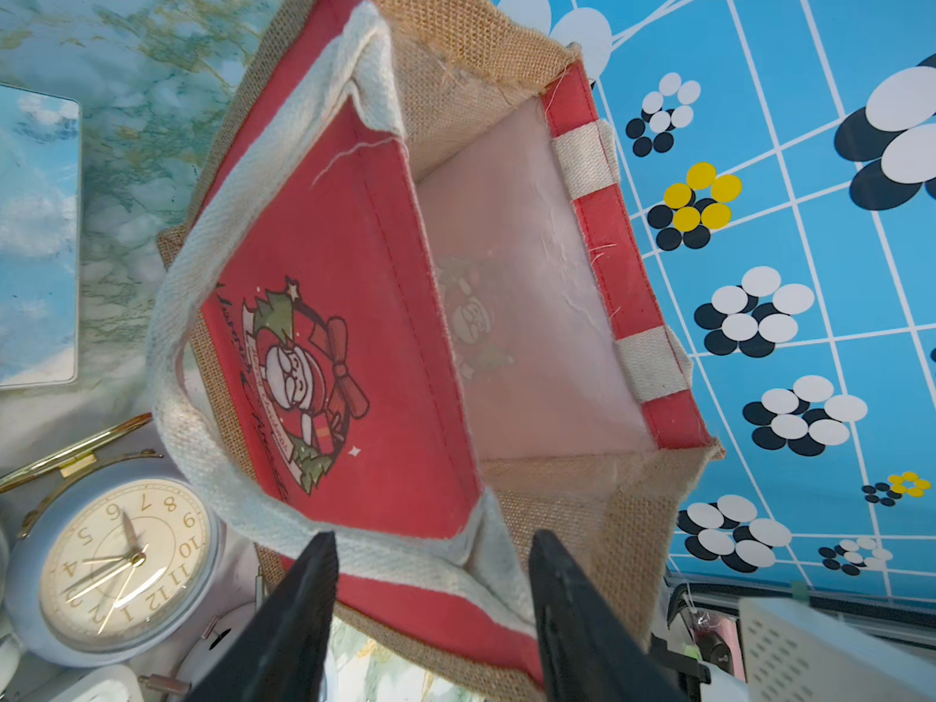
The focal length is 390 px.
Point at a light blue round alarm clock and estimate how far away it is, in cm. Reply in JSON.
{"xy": [121, 542], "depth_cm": 19.0}
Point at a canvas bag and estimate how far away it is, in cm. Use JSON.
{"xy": [449, 386], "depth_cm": 12.7}
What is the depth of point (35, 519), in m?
0.177
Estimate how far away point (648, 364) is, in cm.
25.3
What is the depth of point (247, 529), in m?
0.139
